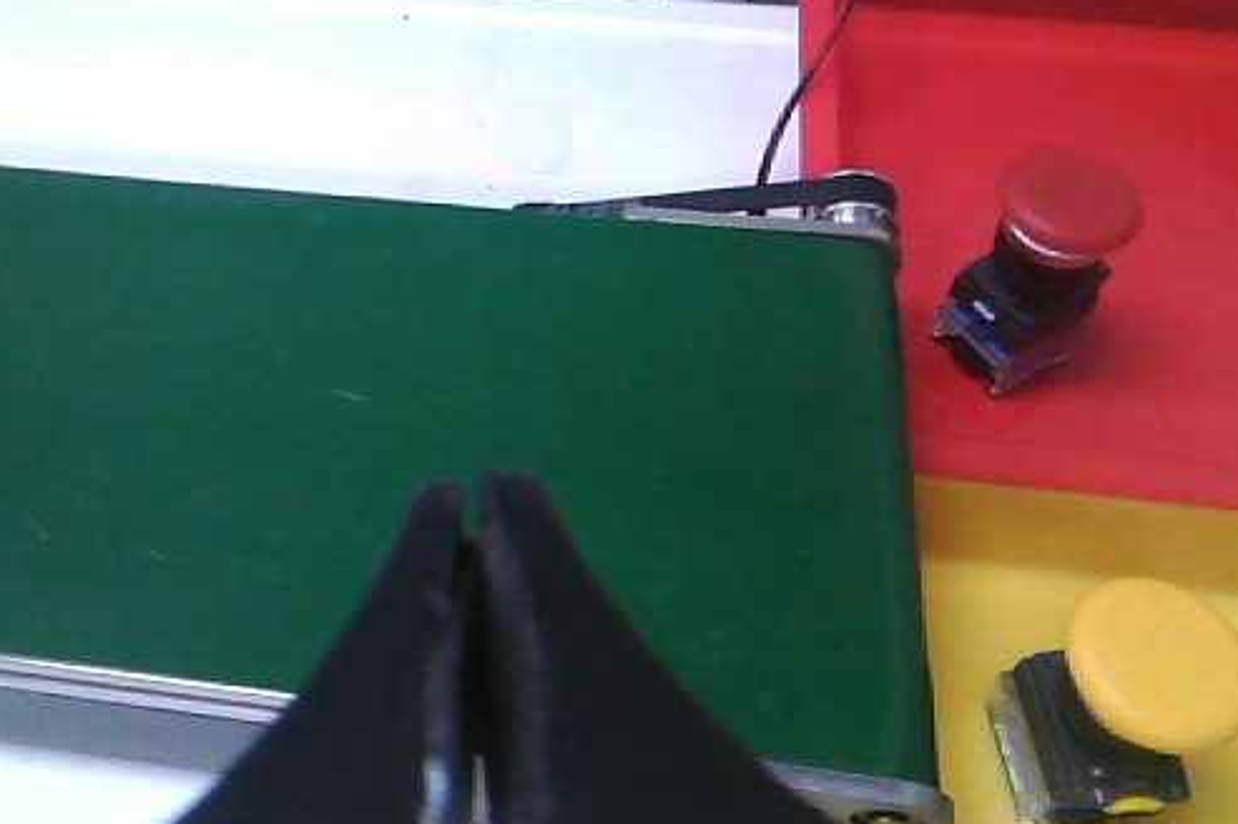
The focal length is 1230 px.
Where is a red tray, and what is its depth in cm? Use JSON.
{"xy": [1000, 41], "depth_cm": 49.0}
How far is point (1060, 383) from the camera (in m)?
0.391
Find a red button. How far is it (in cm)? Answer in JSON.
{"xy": [1071, 204], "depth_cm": 34.0}
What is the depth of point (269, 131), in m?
0.482
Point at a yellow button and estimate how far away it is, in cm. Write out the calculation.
Pixel: (1161, 669)
Endpoints: (1137, 741), (1187, 591)
Span in pixels = sqrt((1187 - 1137)**2 + (741 - 591)**2) = 158 px
Real span ~ 3.6 cm
Depth = focal length * real span / span in pixels = 1230 * 3.6 / 158 = 28.0 cm
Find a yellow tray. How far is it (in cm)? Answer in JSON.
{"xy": [1015, 556], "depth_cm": 35.2}
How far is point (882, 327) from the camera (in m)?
0.330
